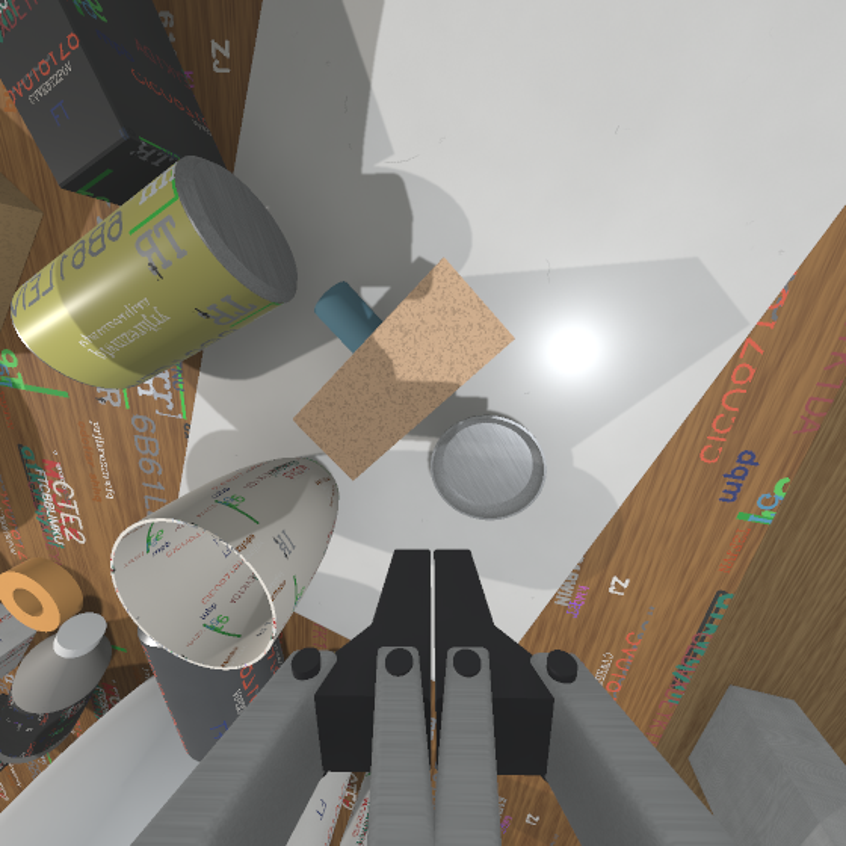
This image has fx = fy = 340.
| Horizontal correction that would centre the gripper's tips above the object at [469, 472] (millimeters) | 25 |
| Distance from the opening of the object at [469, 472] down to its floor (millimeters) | 8 |
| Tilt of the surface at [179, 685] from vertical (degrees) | 82 |
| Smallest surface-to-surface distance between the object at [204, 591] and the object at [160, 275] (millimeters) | 68 |
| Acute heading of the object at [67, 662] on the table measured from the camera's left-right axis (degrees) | 53 |
